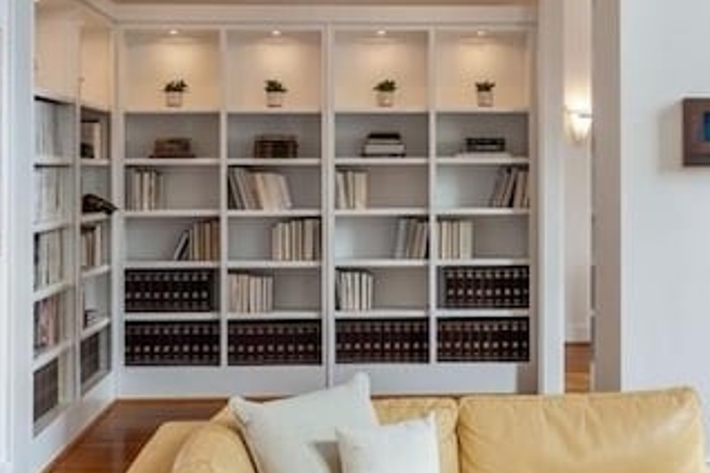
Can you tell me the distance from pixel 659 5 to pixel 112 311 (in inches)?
143

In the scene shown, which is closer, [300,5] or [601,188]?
[601,188]

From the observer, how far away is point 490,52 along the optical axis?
18.8ft

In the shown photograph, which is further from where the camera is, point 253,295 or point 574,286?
point 574,286

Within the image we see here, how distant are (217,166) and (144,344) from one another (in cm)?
118

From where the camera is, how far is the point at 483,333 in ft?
18.5

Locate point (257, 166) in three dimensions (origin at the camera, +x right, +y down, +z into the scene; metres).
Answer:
(-0.61, -0.45, 5.70)

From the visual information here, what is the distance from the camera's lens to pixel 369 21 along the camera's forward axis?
17.7 feet

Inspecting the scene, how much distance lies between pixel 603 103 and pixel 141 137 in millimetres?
3028

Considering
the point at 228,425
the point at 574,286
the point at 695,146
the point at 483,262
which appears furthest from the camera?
the point at 574,286

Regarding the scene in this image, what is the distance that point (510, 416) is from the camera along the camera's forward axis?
281 cm

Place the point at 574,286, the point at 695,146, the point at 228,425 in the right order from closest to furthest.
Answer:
1. the point at 228,425
2. the point at 695,146
3. the point at 574,286

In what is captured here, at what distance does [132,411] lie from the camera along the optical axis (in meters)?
5.47

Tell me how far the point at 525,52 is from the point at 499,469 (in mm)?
3443

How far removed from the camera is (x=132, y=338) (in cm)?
570

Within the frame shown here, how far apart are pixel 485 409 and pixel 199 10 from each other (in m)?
3.47

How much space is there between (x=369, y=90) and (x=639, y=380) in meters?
2.70

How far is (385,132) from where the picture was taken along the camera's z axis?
19.0 ft

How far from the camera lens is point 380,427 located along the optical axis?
2.61m

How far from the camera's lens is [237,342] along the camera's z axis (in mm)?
5689

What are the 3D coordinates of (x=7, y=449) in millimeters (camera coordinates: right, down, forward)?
(-1534, 937, 4188)

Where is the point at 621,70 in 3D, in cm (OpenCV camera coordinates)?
(117, -73, 385)

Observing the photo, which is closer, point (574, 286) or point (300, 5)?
point (300, 5)
